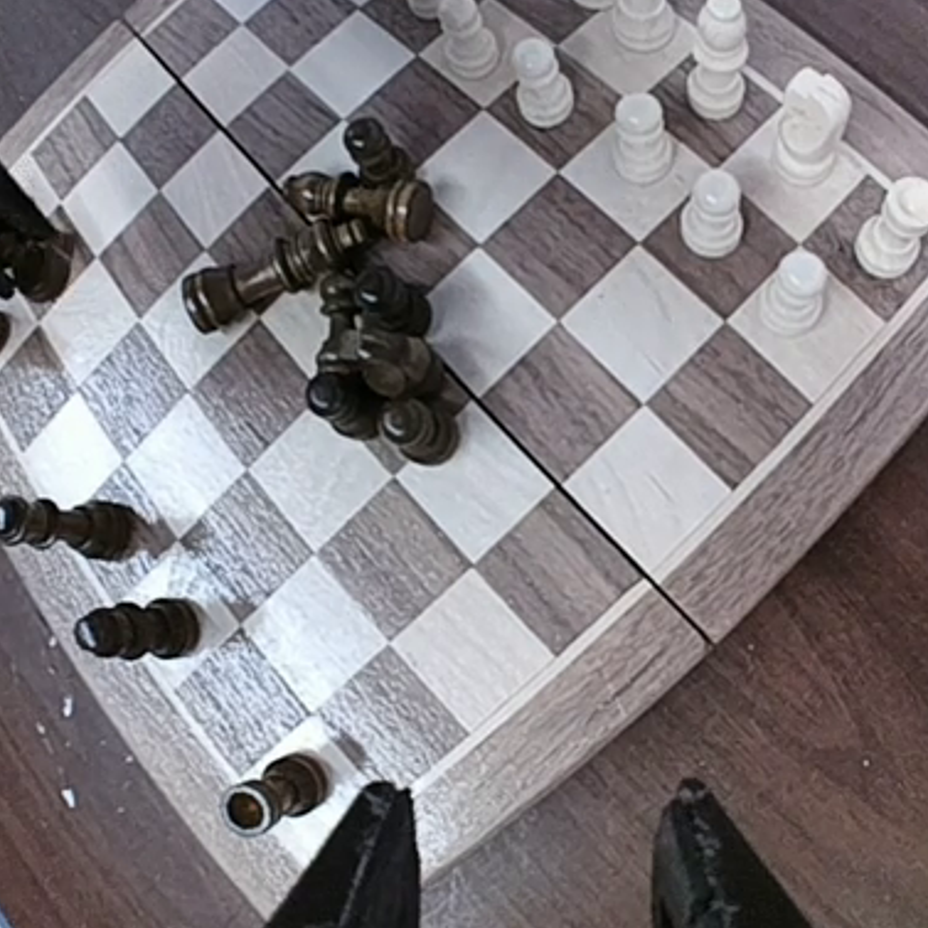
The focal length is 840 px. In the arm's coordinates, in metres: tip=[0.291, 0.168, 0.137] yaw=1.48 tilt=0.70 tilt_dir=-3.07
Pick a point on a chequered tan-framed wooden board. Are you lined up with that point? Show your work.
Chequered tan-framed wooden board: at (449, 628)
Going straight down, the gripper lands at: (592, 712)
Offset right in the image ~ -0.035 m
Offset up in the image ~ 0.022 m
Image right, in the arm's axes = (cos(yaw), sin(yaw)) = (cos(1.48), sin(1.48)) = (0.091, 0.996)
Image up, in the arm's axes = (-sin(yaw), cos(yaw)) = (-0.996, 0.091)
Move = offset right * image right + offset up * image up = -0.035 * (0.091, 0.996) + 0.022 * (-0.996, 0.091) = (-0.025, -0.033) m
New position = tip + move = (0.291, 0.168) + (-0.025, -0.033) = (0.266, 0.135) m
Length of the move = sqrt((-0.025)**2 + (-0.033)**2) = 0.041 m
Lined up (within 0.02 m)? 0.041 >= 0.02, so no
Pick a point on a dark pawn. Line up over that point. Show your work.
Dark pawn: at (166, 628)
Going straight down, the gripper lands at: (592, 712)
Offset right in the image ~ -0.108 m
Offset up in the image ~ 0.018 m
Image right, in the arm's axes = (cos(yaw), sin(yaw)) = (cos(1.48), sin(1.48)) = (0.091, 0.996)
Image up, in the arm's axes = (-sin(yaw), cos(yaw)) = (-0.996, 0.091)
Move = offset right * image right + offset up * image up = -0.108 * (0.091, 0.996) + 0.018 * (-0.996, 0.091) = (-0.028, -0.106) m
New position = tip + move = (0.291, 0.168) + (-0.028, -0.106) = (0.263, 0.062) m
Length of the move = sqrt((-0.028)**2 + (-0.106)**2) = 0.110 m
Lined up before the move (within 0.02 m)? 0.110 >= 0.02, so no
